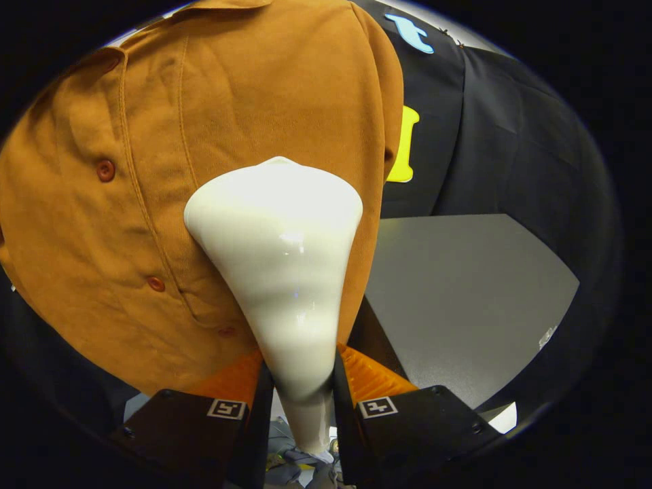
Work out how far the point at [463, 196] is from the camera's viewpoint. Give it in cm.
About 81.7 centimetres.
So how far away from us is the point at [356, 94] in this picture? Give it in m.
About 0.111 metres.
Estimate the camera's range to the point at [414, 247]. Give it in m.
About 0.276 metres.
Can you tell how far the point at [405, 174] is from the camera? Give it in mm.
About 732 millimetres.
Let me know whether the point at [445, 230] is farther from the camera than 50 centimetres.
No.
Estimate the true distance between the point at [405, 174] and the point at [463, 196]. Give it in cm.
About 32.9 centimetres.
